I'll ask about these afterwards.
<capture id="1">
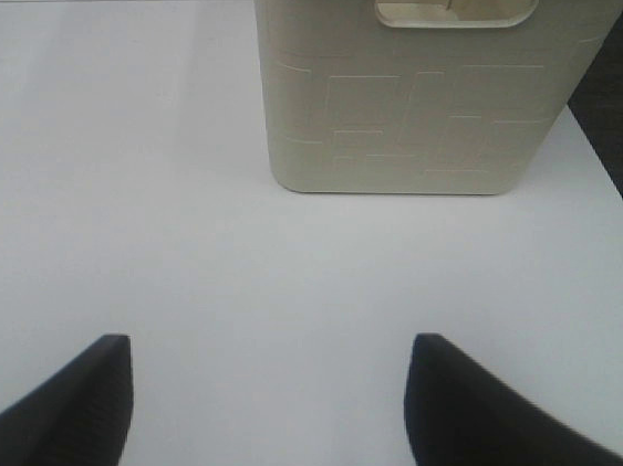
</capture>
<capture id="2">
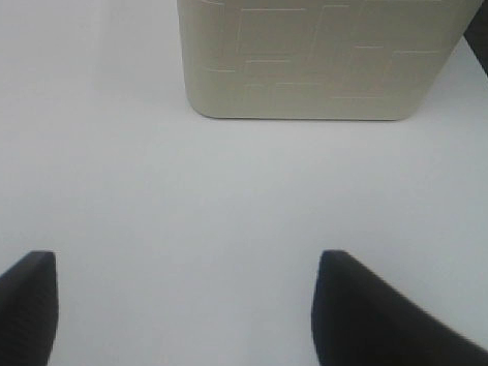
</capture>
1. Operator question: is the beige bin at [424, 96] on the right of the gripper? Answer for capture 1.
yes
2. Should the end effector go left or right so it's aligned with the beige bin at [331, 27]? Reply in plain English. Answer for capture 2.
Right!
